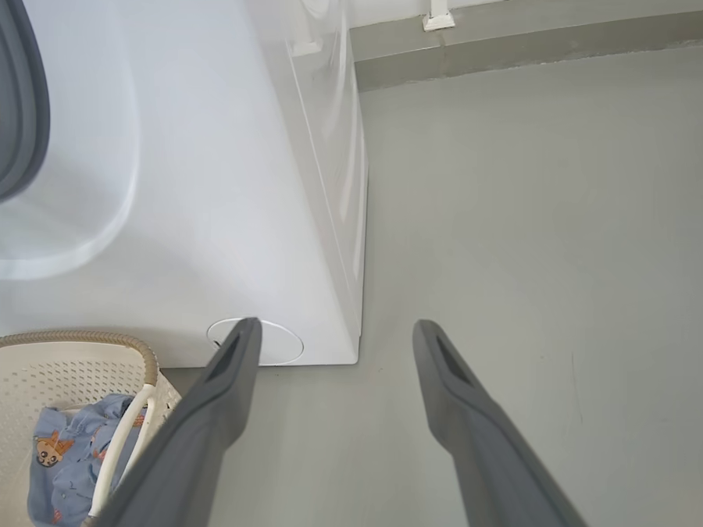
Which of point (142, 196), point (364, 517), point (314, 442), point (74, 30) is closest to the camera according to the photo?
point (74, 30)

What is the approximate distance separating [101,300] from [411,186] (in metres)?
0.481

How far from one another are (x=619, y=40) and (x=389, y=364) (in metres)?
0.863

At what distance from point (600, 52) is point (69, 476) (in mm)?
1149

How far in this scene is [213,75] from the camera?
0.190 metres

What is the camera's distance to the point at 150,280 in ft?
1.076

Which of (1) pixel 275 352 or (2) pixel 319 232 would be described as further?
(1) pixel 275 352

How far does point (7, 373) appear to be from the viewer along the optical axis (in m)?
0.420

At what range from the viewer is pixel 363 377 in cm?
44.7

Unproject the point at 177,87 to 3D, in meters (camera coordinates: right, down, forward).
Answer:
(-0.091, -0.093, 0.195)

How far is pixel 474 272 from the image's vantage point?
52.0 cm

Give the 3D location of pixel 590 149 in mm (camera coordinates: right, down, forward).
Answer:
(384, -184, 640)

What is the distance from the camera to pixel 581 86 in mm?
761

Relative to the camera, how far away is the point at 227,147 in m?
0.222

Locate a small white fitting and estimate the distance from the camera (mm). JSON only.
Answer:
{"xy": [439, 20], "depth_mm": 867}

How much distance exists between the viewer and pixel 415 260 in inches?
21.58

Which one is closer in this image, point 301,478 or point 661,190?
point 301,478

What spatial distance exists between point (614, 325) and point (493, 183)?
0.279 meters
